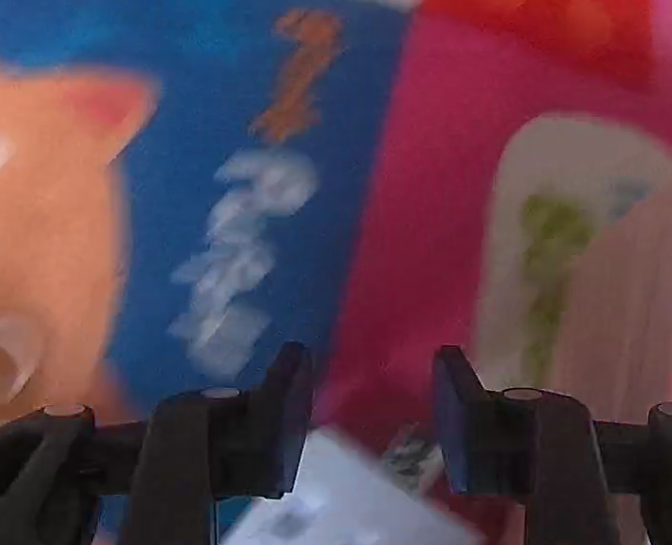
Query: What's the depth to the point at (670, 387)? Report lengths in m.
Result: 0.119
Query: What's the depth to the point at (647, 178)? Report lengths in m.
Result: 0.230
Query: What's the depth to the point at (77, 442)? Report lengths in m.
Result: 0.085
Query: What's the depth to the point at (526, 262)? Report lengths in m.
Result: 0.208
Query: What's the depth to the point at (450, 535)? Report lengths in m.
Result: 0.153
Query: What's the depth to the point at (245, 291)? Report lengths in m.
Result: 0.190
